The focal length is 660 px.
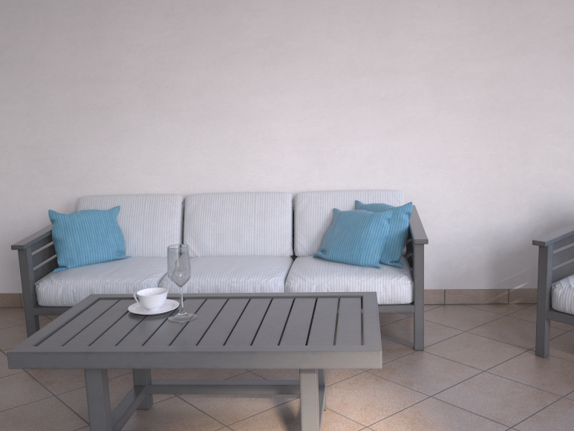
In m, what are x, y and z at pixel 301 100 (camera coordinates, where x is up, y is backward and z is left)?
(0.70, -4.05, -0.09)

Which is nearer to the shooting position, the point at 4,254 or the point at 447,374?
the point at 447,374

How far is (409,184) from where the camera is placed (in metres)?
4.06

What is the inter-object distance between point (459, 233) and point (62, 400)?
246 centimetres

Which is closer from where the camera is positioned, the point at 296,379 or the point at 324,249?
the point at 296,379

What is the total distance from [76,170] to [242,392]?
2152 millimetres

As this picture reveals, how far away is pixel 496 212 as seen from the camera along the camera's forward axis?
4.03 m

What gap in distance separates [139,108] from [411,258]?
1.93m

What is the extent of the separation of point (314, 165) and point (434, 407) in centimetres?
182

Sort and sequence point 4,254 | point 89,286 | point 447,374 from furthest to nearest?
point 4,254, point 89,286, point 447,374

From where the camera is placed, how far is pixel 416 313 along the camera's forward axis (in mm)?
3355

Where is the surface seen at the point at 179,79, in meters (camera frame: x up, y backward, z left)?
(0.84, -4.11, 0.66)

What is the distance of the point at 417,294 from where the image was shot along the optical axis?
3338 millimetres

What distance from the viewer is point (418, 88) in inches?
156

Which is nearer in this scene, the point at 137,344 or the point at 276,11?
the point at 137,344

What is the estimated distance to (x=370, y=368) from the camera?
212 cm

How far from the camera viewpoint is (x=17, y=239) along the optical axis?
14.4 feet

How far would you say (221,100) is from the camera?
13.5ft

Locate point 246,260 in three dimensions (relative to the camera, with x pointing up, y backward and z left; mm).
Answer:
(-255, -3744, 231)

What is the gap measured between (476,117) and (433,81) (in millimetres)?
339

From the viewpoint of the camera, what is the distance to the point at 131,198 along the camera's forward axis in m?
4.07

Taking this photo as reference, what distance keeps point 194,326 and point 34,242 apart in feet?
5.10

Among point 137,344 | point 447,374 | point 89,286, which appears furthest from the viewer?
point 89,286
